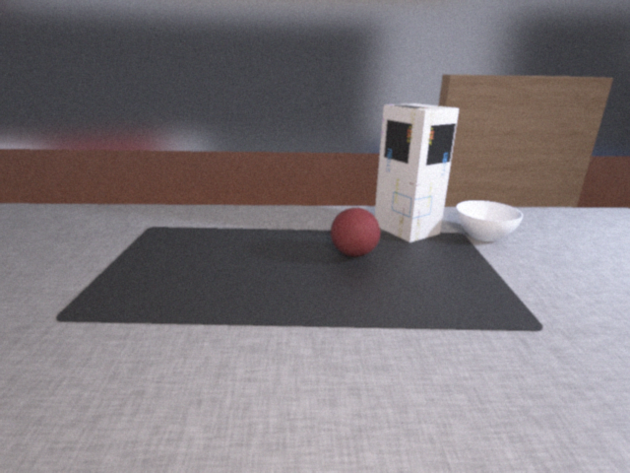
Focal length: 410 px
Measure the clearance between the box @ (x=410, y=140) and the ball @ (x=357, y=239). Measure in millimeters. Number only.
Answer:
64
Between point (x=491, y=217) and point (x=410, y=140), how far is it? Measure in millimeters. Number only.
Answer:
204
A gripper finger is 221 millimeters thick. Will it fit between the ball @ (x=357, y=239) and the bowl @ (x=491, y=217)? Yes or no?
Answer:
no
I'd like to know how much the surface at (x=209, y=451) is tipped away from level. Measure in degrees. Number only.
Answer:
0
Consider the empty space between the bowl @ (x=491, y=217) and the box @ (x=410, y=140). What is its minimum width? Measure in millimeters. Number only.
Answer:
21
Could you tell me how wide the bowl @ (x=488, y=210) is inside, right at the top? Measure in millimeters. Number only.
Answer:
90
